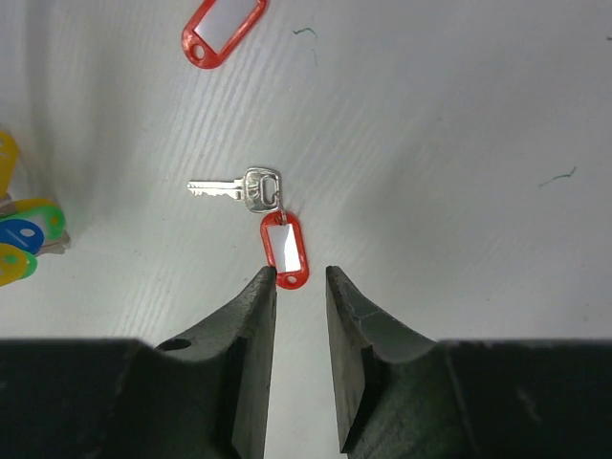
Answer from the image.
If the yellow tag at pixel column 13, row 260 and the red tag at pixel column 220, row 19 got mixed up and traded places, where would the red tag at pixel column 220, row 19 sit relative to the yellow tag at pixel column 13, row 260 afterward, left or right?
left
If the yellow tag at pixel column 13, row 260 is the target, which direction of camera turn would correct the aim, right or left?
left
